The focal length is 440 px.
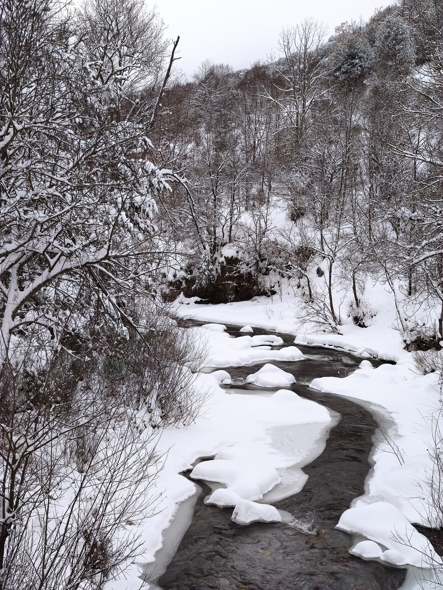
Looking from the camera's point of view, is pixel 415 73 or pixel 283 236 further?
pixel 415 73

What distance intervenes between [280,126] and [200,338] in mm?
26666

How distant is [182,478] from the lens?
23.7 feet

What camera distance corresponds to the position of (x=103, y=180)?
23.8 ft

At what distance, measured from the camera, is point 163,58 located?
20.3 m

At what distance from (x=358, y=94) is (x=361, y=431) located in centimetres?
3138

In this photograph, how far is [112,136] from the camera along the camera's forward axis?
749 cm

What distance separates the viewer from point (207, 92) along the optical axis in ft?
135

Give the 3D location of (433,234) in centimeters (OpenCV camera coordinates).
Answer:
(576, -163, 1195)

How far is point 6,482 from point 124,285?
10.4ft

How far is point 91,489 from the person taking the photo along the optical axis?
6.04 metres

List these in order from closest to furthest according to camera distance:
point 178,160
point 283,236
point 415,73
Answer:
point 178,160 → point 283,236 → point 415,73

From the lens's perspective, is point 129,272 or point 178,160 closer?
point 129,272

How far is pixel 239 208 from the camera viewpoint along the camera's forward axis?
30938mm

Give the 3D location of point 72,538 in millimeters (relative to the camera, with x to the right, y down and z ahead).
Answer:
(-1290, 2110, 3807)

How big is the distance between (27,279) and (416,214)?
10422 millimetres

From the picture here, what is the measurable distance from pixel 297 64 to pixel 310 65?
4.27m

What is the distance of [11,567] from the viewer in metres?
3.04

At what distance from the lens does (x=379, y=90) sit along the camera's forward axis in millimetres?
31016

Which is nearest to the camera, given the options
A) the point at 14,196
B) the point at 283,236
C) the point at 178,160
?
the point at 14,196

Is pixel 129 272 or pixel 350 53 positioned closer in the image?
pixel 129 272

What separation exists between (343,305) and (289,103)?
63.5 ft

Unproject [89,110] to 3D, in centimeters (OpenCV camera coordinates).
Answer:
(-240, -335, 800)
